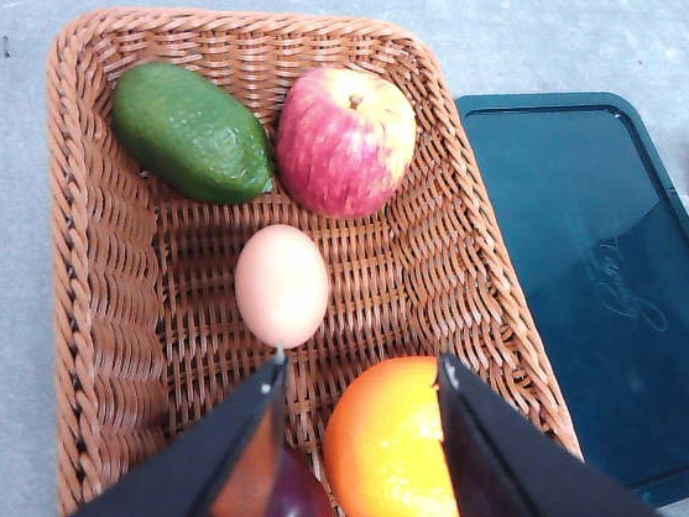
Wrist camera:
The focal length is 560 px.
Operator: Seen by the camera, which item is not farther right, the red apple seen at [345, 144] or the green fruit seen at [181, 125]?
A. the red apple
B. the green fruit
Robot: B. the green fruit
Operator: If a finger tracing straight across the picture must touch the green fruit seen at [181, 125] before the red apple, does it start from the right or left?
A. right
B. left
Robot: B. left
